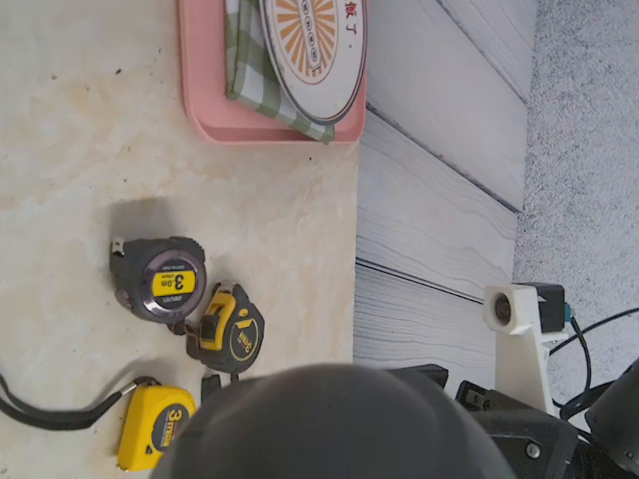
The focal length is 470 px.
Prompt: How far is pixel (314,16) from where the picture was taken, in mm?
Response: 469 mm

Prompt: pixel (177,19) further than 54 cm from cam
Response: no

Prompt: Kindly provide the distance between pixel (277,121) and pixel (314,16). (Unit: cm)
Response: 10.6 cm

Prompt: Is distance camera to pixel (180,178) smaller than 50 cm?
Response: yes

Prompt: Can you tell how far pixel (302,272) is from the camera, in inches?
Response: 22.2 in

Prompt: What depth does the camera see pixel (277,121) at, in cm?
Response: 47.1 cm

